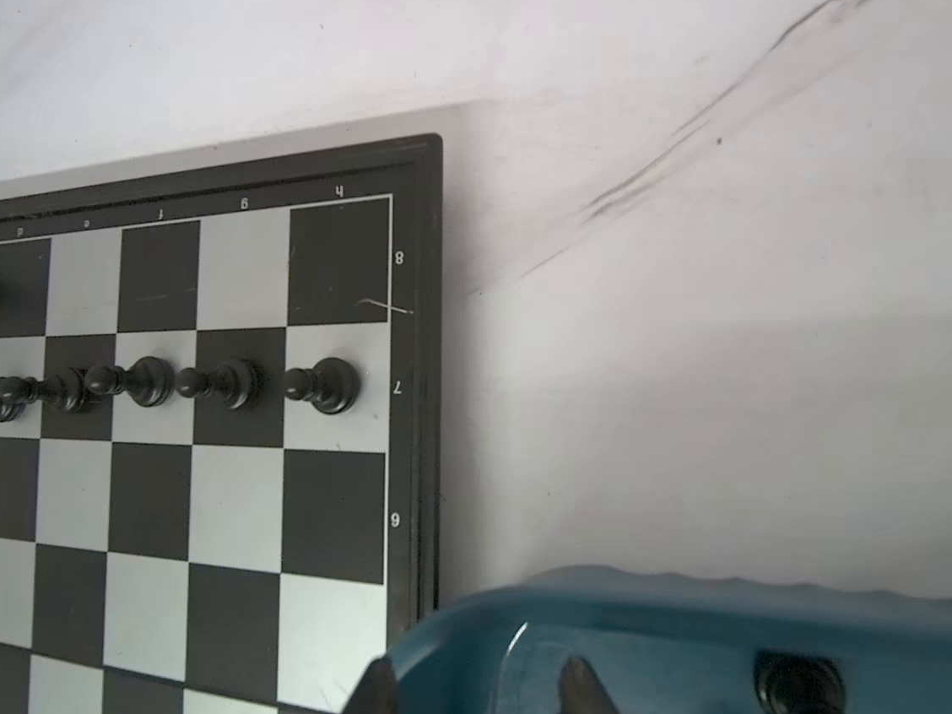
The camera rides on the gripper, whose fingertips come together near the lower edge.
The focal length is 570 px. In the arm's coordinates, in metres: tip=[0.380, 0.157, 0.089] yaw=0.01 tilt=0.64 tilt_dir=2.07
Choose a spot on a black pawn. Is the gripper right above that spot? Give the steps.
Black pawn: pixel (327, 385)
Where the gripper would land: (553, 573)
Error right in the image ≈ -0.057 m
Error up in the image ≈ 0.052 m
Image right, in the arm's axes = (cos(yaw), sin(yaw)) = (cos(0.01), sin(0.01)) = (1.000, 0.010)
Image up, in the arm's axes = (-sin(yaw), cos(yaw)) = (-0.010, 1.000)
Move = error right * image right + error up * image up = -0.057 * (1.000, 0.010) + 0.052 * (-0.010, 1.000) = (-0.058, 0.051) m
Goal = tip + move = (0.380, 0.157) + (-0.058, 0.051) = (0.322, 0.208) m
Length of the move = sqrt((-0.058)^2 + 0.051^2) = 0.077 m
Lined up (within 0.02 m)? 0.077 >= 0.02, so no
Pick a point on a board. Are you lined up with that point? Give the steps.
Board: pixel (96, 603)
Where the gripper would land: (553, 573)
Error right in the image ≈ -0.156 m
Error up in the image ≈ -0.016 m
Image right, in the arm's axes = (cos(yaw), sin(yaw)) = (cos(0.01), sin(0.01)) = (1.000, 0.010)
Image up, in the arm's axes = (-sin(yaw), cos(yaw)) = (-0.010, 1.000)
Move = error right * image right + error up * image up = -0.156 * (1.000, 0.010) + (-0.016) * (-0.010, 1.000) = (-0.156, -0.018) m
Goal = tip + move = (0.380, 0.157) + (-0.156, -0.018) = (0.224, 0.139) m
Length of the move = sqrt((-0.156)^2 + (-0.018)^2) = 0.157 m
Lined up (within 0.02 m)? 0.157 >= 0.02, so no
